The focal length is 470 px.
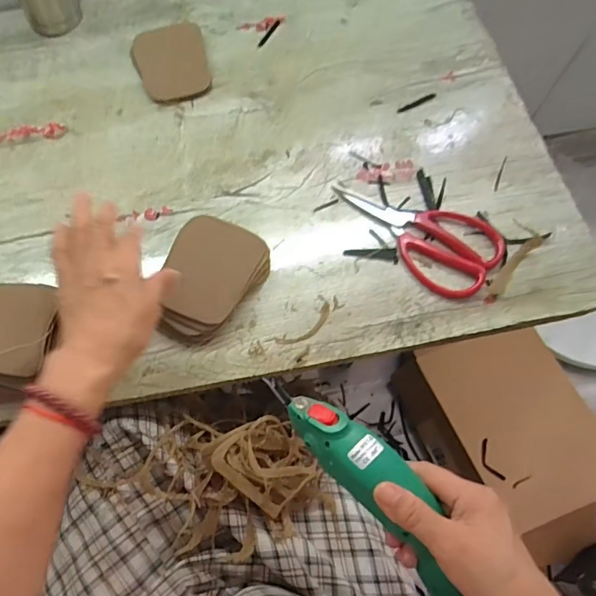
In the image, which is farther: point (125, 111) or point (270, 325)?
point (125, 111)

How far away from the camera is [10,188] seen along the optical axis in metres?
0.551

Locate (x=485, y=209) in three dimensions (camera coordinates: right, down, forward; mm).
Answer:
(203, -91, 595)

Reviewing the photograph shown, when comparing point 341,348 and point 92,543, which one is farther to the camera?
point 341,348

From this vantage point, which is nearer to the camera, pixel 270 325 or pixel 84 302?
pixel 84 302

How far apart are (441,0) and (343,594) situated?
0.769 m

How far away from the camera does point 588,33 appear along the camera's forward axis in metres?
1.137

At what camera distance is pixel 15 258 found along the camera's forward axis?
0.503m

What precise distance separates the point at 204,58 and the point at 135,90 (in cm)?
9.7

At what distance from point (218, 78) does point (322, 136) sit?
16.3 centimetres

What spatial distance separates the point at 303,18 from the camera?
73.1 cm

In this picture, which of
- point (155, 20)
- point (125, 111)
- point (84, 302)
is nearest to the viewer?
point (84, 302)

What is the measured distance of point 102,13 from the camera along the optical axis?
71.7 centimetres

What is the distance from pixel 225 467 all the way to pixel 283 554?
96mm

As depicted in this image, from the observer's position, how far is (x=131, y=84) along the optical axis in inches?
25.71

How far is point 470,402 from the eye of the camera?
0.931 m

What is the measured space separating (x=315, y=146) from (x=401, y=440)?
2.055 ft

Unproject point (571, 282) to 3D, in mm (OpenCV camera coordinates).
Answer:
(279, -8, 555)

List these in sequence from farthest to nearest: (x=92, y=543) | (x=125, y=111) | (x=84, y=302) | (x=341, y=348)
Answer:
(x=125, y=111) > (x=341, y=348) > (x=92, y=543) > (x=84, y=302)

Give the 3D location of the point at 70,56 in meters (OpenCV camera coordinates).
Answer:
(-0.319, -0.327, 0.677)

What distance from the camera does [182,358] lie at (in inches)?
18.31

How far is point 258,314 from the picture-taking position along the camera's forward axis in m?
0.500

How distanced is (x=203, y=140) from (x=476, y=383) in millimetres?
660
